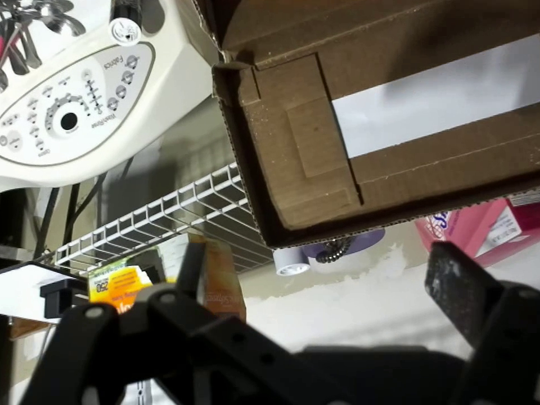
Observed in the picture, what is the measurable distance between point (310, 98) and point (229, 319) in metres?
0.272

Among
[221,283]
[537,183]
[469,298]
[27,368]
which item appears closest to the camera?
[469,298]

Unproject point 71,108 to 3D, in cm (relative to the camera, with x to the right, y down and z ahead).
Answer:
(-30.1, -14.2, 60.9)

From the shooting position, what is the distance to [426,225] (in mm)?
523

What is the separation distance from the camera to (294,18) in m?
0.358

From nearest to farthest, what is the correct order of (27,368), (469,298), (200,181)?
(469,298)
(200,181)
(27,368)

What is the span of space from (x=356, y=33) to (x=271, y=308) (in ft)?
1.729

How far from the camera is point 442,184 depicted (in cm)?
32.5

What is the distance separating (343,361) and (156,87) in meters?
0.547

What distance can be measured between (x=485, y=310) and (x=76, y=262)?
0.560 metres

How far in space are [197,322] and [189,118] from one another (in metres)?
0.899

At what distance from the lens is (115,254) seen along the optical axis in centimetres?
55.6

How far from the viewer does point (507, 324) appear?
99 mm

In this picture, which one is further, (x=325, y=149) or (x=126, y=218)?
(x=126, y=218)

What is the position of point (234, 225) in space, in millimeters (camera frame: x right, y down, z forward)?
(-50, 32, 572)

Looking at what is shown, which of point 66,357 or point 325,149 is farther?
point 325,149

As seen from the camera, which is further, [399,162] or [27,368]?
[27,368]

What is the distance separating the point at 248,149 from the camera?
0.342 metres

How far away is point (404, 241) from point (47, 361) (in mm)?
655

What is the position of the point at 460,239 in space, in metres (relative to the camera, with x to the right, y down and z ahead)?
(0.210, 0.041, 0.471)

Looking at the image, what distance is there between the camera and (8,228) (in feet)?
3.737

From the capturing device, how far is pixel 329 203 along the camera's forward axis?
33.5cm

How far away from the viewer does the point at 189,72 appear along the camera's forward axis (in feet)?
1.905
